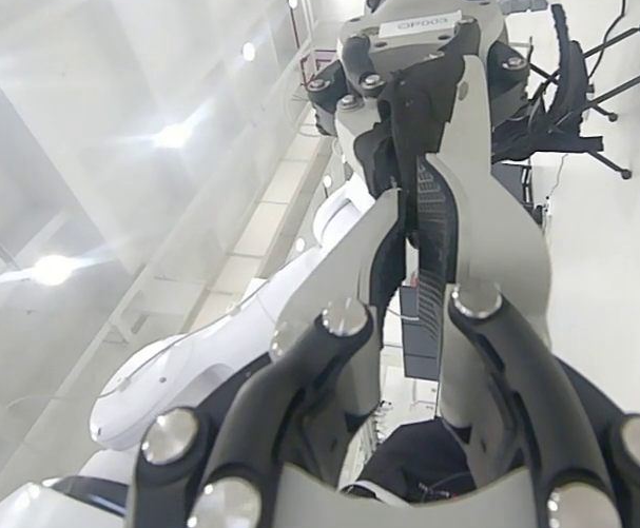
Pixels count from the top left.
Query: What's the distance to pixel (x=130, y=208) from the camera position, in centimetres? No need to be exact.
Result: 489
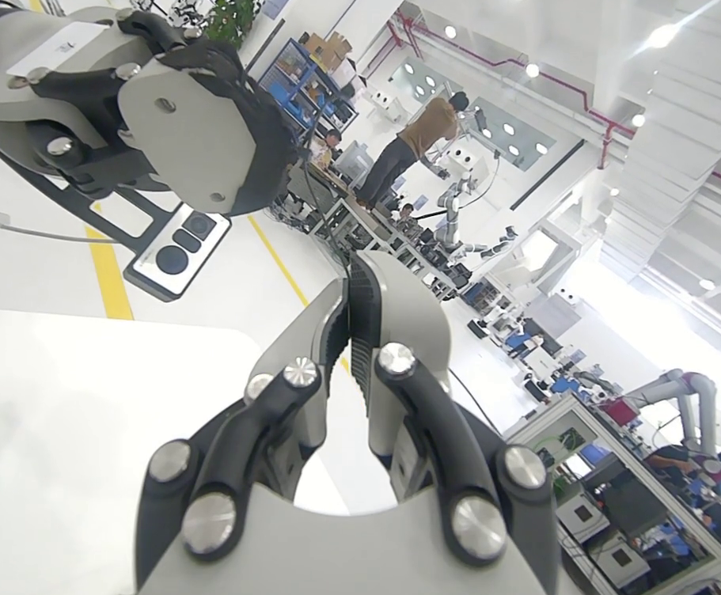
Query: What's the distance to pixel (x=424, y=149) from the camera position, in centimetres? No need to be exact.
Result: 376
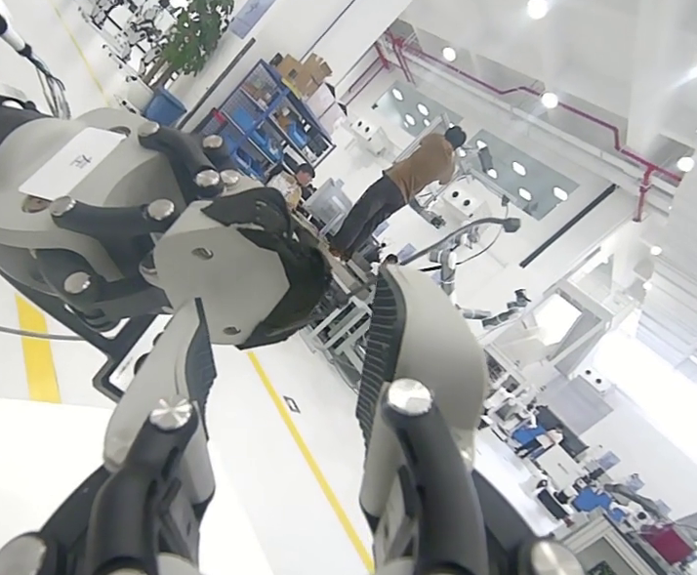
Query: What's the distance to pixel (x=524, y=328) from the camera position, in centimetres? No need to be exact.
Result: 620
